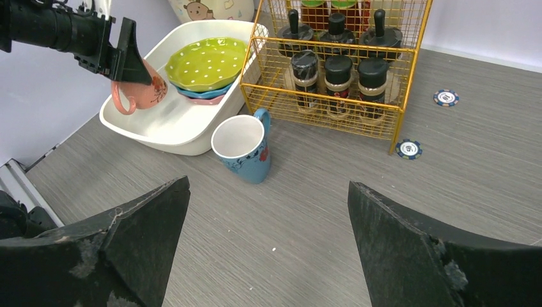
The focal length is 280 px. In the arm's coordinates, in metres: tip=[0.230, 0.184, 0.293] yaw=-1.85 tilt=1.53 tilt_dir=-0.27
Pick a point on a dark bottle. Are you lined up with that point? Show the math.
Dark bottle: at (337, 66)
Where the gripper would land if lowered straight down: (315, 290)
Error right in the image ≈ 0.068 m
Error up in the image ≈ 0.263 m
Image right, in the arm's axes = (cos(yaw), sin(yaw)) = (cos(-1.85), sin(-1.85)) = (-0.276, -0.961)
Image up, in the arm's axes = (-sin(yaw), cos(yaw)) = (0.961, -0.276)
Move = error right · image right + error up · image up = 0.068 · (-0.276, -0.961) + 0.263 · (0.961, -0.276) = (0.234, -0.138) m
New position = tip + move = (0.230, 0.184) + (0.234, -0.138) = (0.464, 0.046) m
Distance to move = √(0.234² + (-0.138)²) = 0.272 m
Lined up (within 0.02 m)? 0.272 ≥ 0.02, so no
